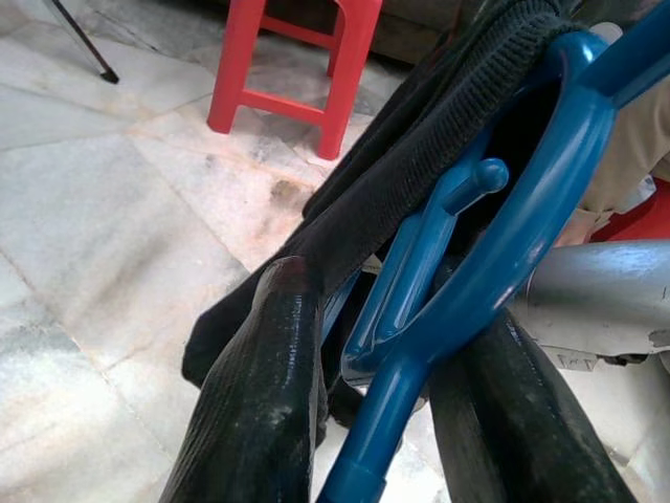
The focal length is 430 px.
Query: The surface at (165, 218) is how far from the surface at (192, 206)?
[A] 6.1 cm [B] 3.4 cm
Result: A
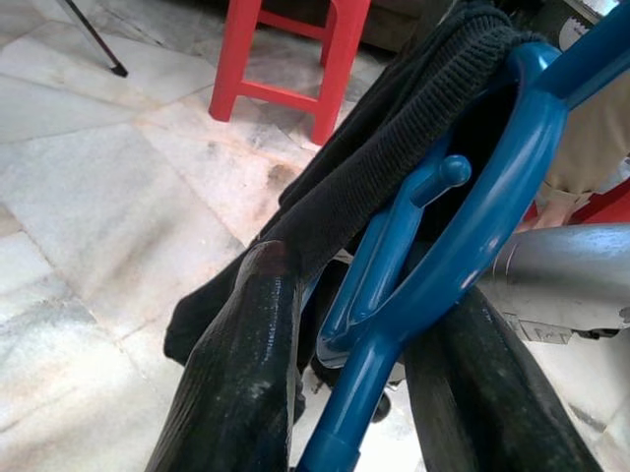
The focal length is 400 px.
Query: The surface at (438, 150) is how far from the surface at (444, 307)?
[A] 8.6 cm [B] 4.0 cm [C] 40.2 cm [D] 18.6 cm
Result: B
